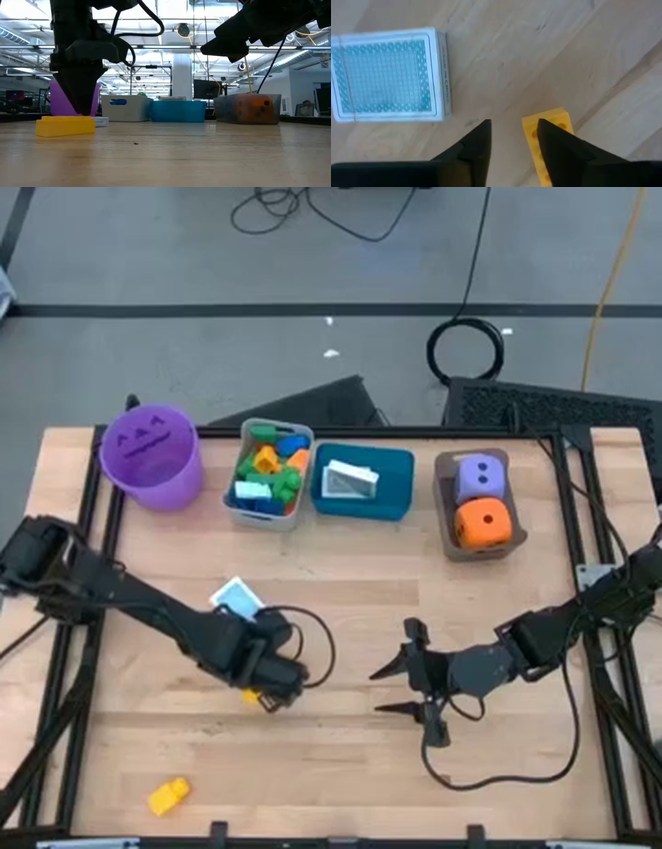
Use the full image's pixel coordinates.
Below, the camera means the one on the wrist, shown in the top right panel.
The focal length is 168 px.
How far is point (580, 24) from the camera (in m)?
0.120
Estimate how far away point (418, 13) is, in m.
0.135
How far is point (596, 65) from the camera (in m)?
0.122
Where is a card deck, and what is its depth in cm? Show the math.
Pixel: (388, 74)
Opposite edges: (390, 31), (391, 121)
Size in pixels = sqrt((391 - 390)**2 + (121 - 31)**2) = 90 px
Physical size ~ 6.8 cm
Distance from the camera = focal length * physical size / size in pixels = 168 * 6.8 / 90 = 12.7 cm
